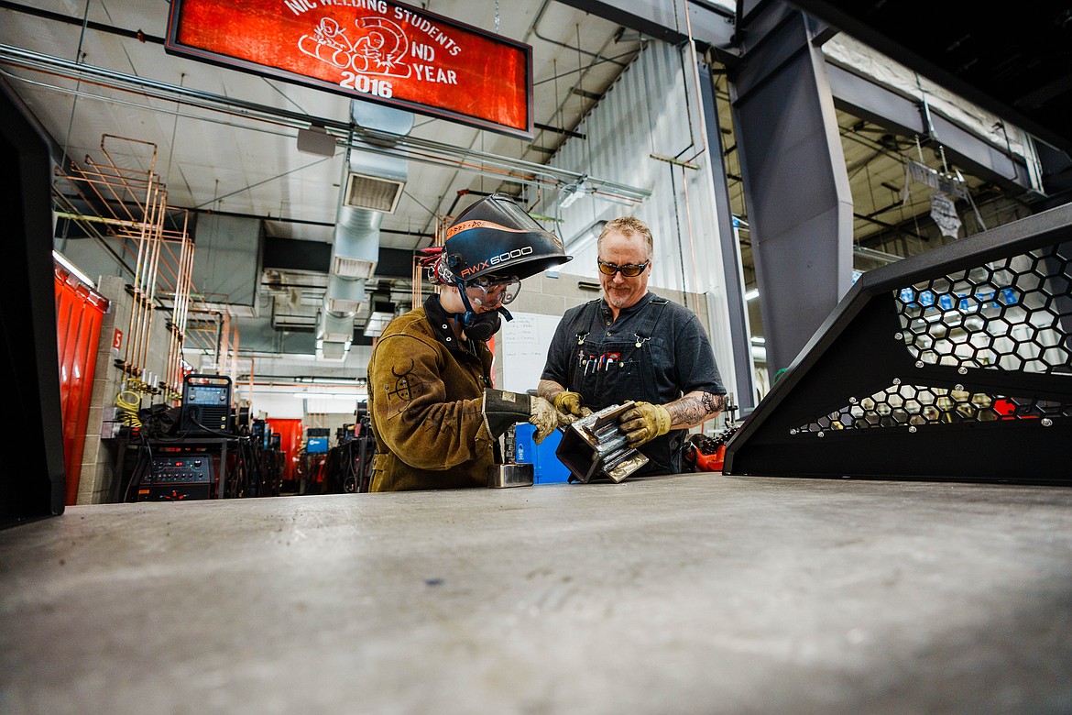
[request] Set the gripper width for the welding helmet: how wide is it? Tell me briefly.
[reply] Looks like 24 centimetres.
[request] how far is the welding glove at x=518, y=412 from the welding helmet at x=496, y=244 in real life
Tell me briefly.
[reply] Straight line: 49 centimetres.
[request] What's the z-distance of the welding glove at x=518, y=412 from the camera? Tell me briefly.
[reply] That's 160 centimetres.
